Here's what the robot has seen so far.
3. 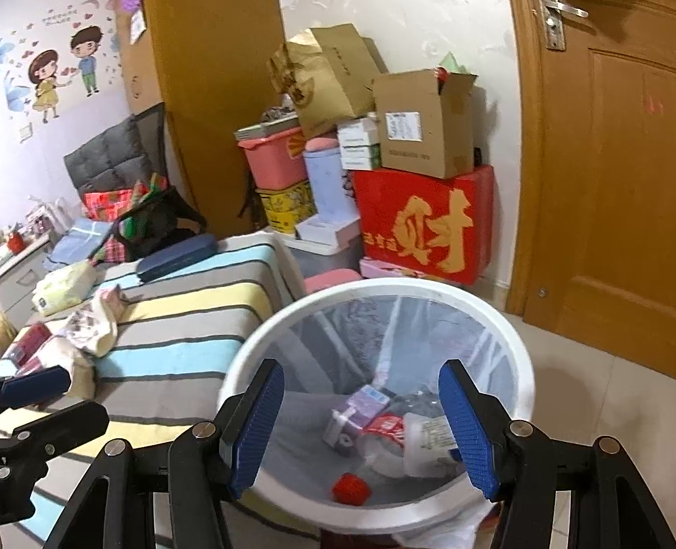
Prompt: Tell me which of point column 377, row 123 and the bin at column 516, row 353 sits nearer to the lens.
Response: The bin at column 516, row 353

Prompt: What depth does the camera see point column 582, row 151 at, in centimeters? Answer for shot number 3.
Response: ~55.1 cm

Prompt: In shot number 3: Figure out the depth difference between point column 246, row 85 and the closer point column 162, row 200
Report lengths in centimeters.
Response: ~19.0 cm

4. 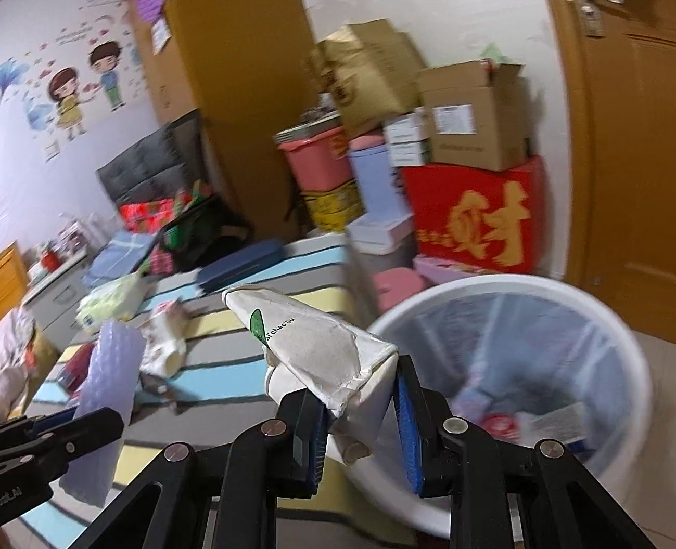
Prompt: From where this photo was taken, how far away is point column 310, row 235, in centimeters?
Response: ~128.7 cm

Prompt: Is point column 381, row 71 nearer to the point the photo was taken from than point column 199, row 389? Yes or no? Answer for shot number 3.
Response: No

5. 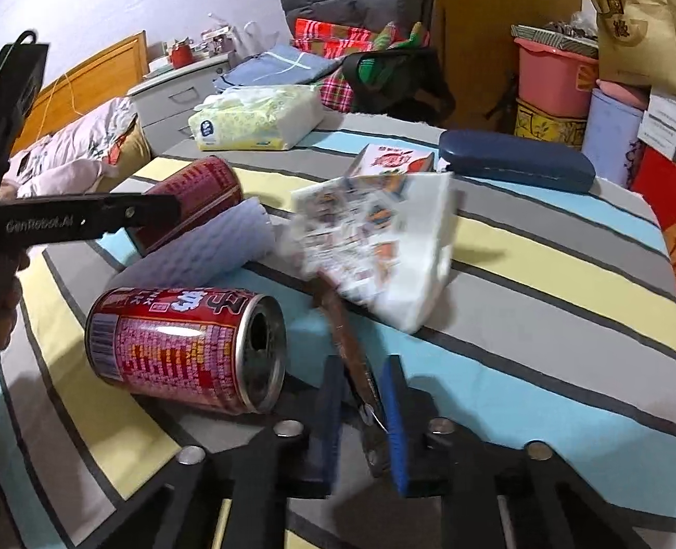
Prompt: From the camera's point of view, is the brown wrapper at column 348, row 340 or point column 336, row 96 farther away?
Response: Point column 336, row 96

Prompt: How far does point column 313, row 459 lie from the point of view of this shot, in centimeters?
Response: ~6.9 cm

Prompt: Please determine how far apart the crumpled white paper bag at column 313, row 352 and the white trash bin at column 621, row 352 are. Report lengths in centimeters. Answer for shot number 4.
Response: ~23.8 cm

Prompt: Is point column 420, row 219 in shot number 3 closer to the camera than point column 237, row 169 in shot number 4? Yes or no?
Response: Yes

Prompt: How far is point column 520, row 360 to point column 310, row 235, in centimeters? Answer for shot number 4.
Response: ~106.8 cm

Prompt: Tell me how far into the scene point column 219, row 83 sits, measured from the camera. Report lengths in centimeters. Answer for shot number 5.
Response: ~73.9 cm

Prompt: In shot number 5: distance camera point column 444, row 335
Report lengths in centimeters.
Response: ~14.6 cm

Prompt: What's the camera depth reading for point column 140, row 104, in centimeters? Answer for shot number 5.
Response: ~89.9 cm

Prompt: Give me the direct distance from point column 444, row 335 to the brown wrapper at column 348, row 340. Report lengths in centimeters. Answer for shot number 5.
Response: ~4.8 cm

